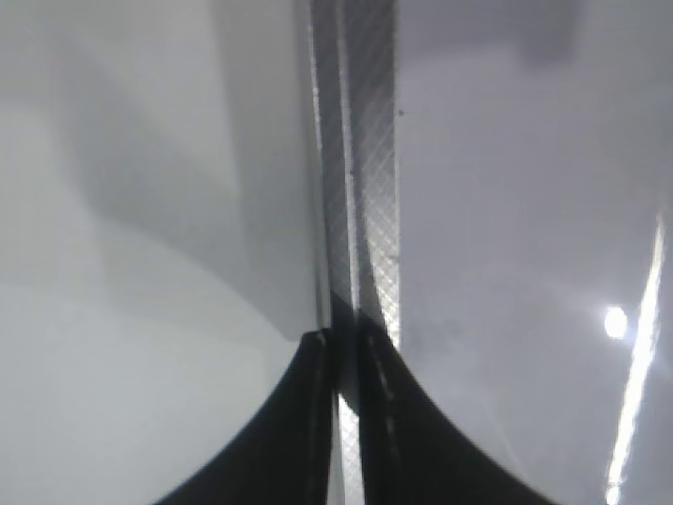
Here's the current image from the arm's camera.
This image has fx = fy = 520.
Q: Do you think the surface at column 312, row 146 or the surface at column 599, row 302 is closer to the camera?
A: Measured from the camera, the closer of the surface at column 312, row 146 and the surface at column 599, row 302 is the surface at column 312, row 146.
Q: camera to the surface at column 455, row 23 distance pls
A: Measured from the camera, the surface at column 455, row 23 is 5.1 inches away.
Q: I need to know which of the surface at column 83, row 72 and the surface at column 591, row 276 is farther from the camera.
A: Of the surface at column 83, row 72 and the surface at column 591, row 276, the more distant from the viewpoint is the surface at column 591, row 276.
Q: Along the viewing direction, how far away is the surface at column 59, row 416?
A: The camera is separated from the surface at column 59, row 416 by 6.1 inches.
